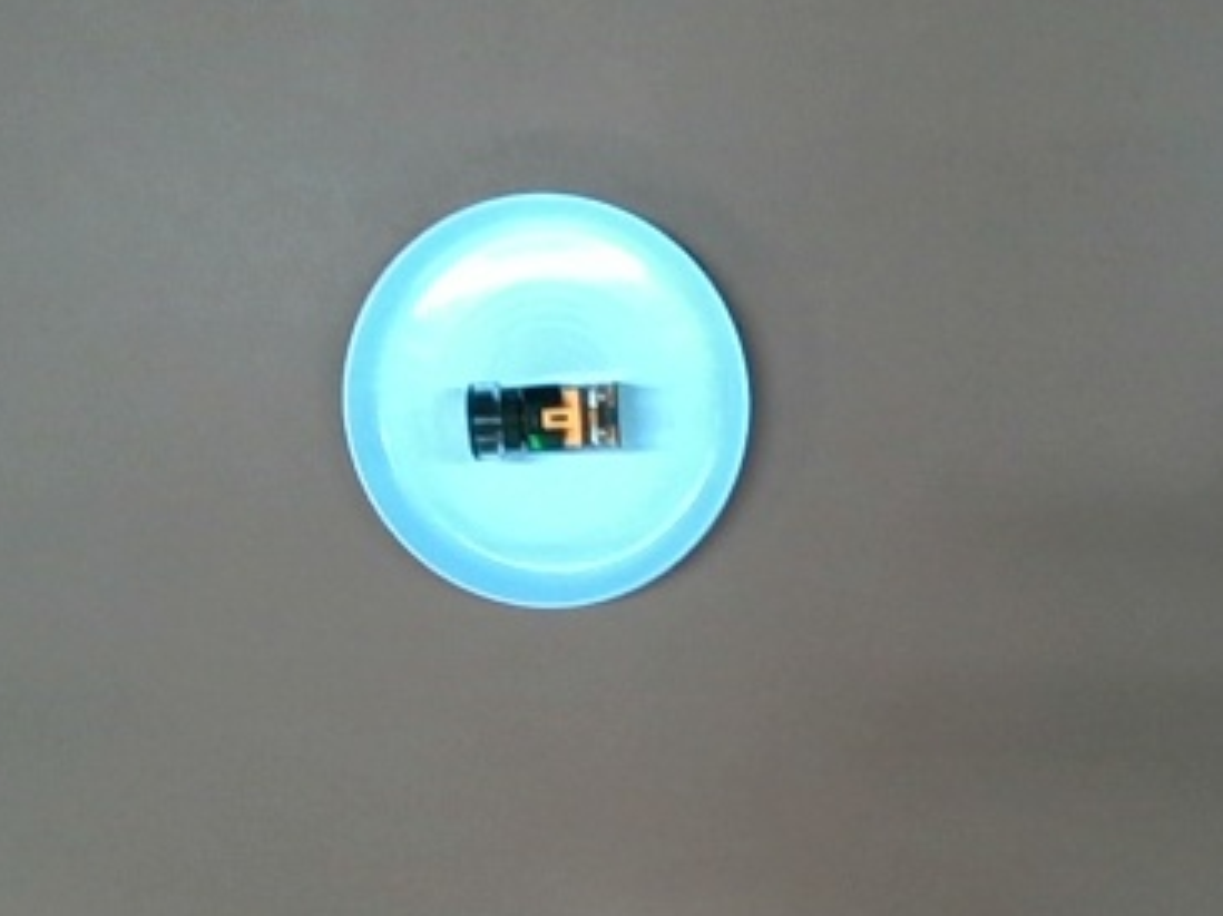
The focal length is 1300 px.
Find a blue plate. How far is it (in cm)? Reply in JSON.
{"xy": [522, 289], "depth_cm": 58.4}
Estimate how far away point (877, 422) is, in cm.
58.8
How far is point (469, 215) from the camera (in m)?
0.571
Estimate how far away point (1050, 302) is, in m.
0.572
